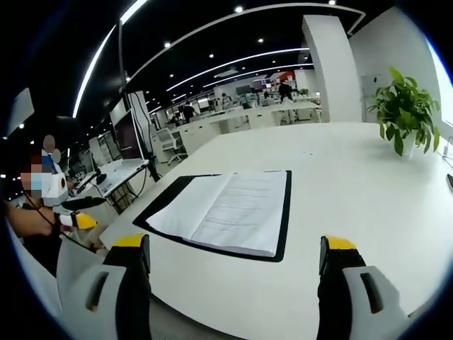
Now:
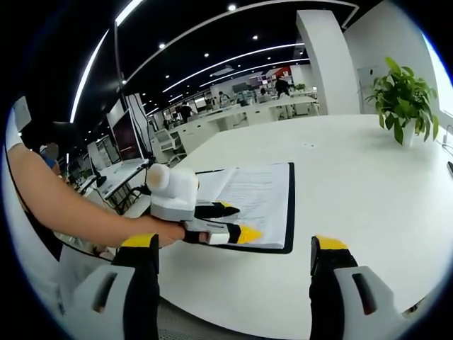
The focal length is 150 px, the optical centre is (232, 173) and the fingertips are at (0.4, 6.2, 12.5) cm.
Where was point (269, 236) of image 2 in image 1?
[261, 243]
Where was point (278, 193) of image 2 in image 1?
[273, 201]
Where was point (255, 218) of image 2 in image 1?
[249, 224]
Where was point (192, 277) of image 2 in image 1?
[184, 278]
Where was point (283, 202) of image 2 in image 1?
[277, 210]
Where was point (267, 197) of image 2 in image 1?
[262, 204]
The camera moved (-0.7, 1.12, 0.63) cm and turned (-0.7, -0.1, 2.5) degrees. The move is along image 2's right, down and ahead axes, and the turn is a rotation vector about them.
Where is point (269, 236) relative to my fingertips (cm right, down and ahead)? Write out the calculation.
Same point in image 1: (261, 243)
Lens distortion: small
With the camera's turn undone = (261, 243) rotated by (0.7, 0.1, -2.5) degrees = (264, 239)
Parallax in x = 264 - 269 = -5 px, too small to triangulate
Depth by eye: about 24.2 cm
Right of the camera: about 6.6 cm
Down from the camera: about 11.2 cm
Offset = (right, down, depth) - fingertips = (6.6, 11.2, 24.2) - (0.4, 6.2, 12.5) = (6.2, 5.0, 11.7) cm
Between the fingers? no
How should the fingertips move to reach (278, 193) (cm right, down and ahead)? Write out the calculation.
Same point in image 1: (273, 201)
Lens distortion: small
With the camera's turn undone = (273, 201) rotated by (0.7, 0.1, -2.5) degrees = (274, 197)
Parallax in x = 274 - 278 = -4 px, too small to triangulate
Depth by eye: about 34.4 cm
Right of the camera: about 11.0 cm
Down from the camera: about 4.9 cm
Offset = (right, down, depth) - fingertips = (11.0, 4.9, 34.4) - (0.4, 6.2, 12.5) = (10.6, -1.3, 21.9) cm
Between the fingers? no
